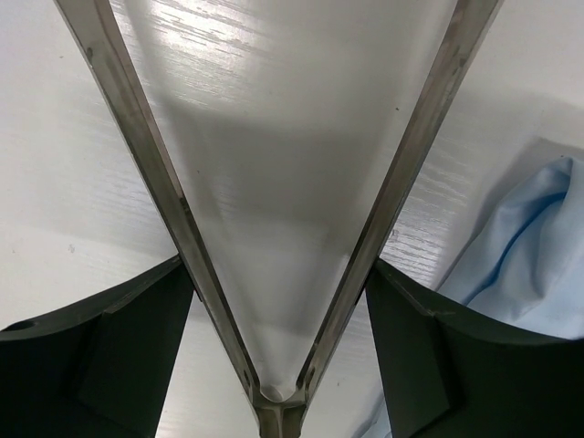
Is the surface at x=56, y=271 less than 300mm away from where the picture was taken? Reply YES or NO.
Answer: YES
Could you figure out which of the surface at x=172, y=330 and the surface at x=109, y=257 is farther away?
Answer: surface at x=109, y=257
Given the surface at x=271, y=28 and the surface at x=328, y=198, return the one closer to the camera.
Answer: surface at x=271, y=28
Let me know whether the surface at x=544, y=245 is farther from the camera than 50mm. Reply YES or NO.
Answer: YES
